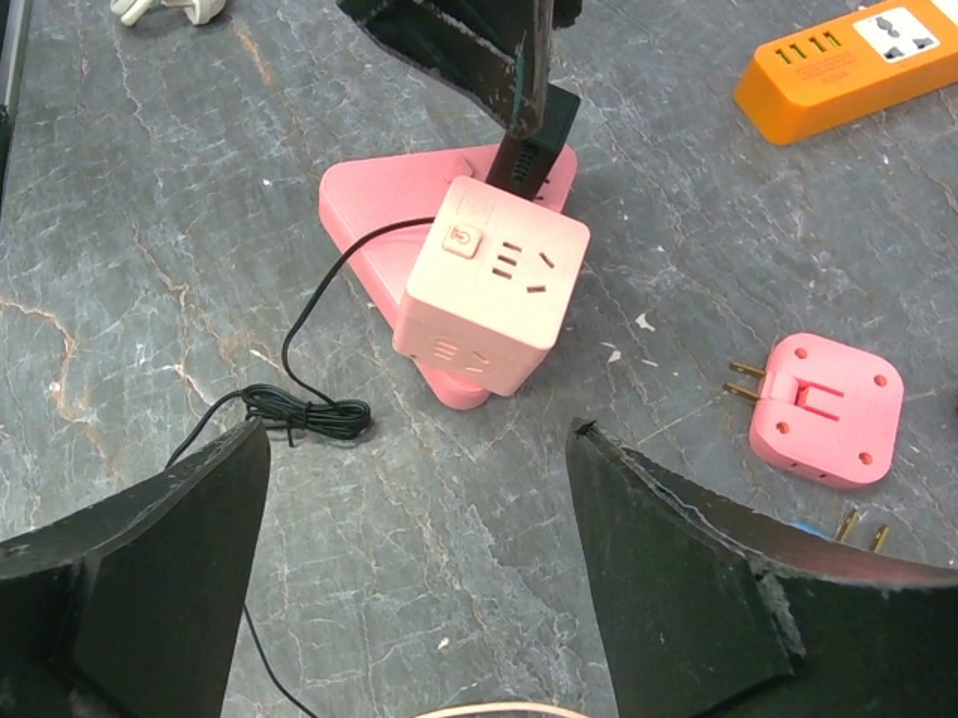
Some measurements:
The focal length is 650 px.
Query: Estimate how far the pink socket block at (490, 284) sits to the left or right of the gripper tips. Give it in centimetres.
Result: right: 2.6 centimetres
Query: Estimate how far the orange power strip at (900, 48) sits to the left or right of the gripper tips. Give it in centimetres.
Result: right: 26.4 centimetres
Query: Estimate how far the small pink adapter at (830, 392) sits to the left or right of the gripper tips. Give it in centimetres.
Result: right: 18.8 centimetres
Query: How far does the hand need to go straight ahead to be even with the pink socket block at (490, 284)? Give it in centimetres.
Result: 9.3 centimetres
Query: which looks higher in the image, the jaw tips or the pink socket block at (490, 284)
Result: the pink socket block at (490, 284)
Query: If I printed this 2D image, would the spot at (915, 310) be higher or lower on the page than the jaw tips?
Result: higher
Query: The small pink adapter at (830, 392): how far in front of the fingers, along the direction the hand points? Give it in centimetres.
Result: 9.4 centimetres
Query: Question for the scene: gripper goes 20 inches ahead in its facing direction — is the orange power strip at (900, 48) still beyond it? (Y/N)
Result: N
